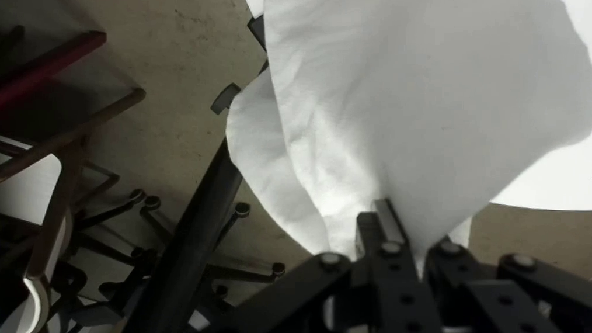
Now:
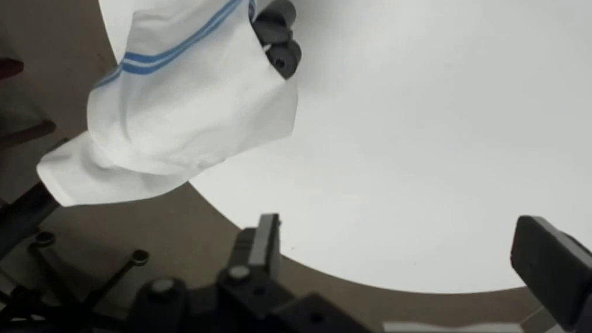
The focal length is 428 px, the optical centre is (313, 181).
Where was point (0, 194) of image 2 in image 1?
[104, 165]
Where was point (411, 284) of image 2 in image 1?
[579, 200]
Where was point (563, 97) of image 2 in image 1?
out of view
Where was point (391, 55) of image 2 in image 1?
out of view
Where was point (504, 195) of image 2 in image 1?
out of view
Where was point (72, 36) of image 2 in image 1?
out of view
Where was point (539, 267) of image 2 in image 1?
on the gripper
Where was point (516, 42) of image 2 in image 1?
out of view
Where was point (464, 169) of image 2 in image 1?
out of view
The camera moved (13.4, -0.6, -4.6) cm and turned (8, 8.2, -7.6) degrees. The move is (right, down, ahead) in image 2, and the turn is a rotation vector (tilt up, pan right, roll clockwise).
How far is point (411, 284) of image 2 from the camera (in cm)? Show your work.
In image 1: (579, 200)
Lens distortion: small
Without the rotation = (579, 200) rotated by (-8, -8.2, 7.6) degrees = (497, 286)
Shift in x = 497 − 411 = 86 px
Pixels from centre = 497 − 313 = 184 px
Depth = (focal length × move right − pixels from centre × move ahead) / shift = (428 × 13.4 − 184 × (-4.6)) / 86 = (5735.2 − (-846.4)) / 86 = 6581.6 / 86 = 76.5 cm
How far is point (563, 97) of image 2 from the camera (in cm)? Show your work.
In image 1: out of view, so can't triangulate
Depth ≈ 55.3 cm
